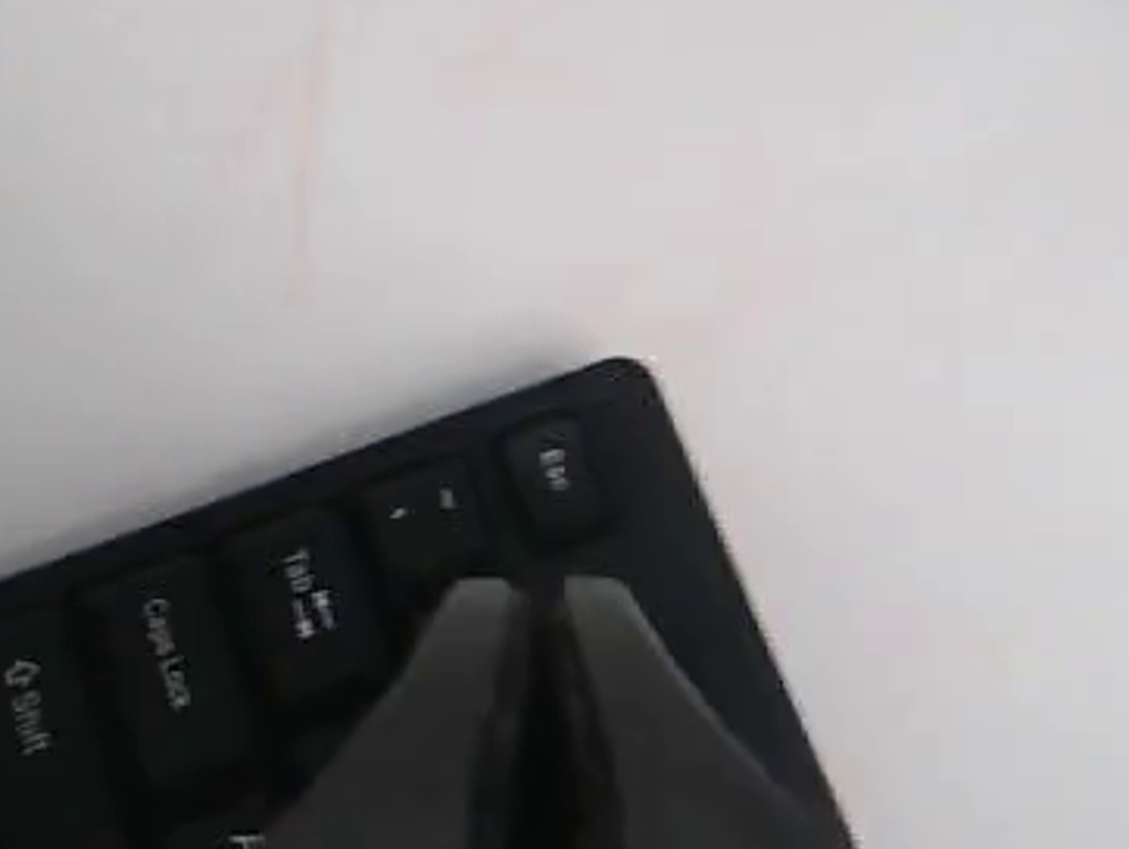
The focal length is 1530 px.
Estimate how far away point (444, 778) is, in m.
0.085
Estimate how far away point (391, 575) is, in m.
0.210
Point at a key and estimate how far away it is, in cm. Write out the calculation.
Pixel: (173, 669)
Opposite edges: (138, 574), (207, 771)
Apparent size = sqrt((207 - 138)^2 + (771 - 574)^2) = 209 px
Actual size ≈ 2.8 cm
Depth = focal length * actual size / apparent size = 1530 * 2.8 / 209 = 20.5 cm
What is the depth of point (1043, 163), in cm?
26.3
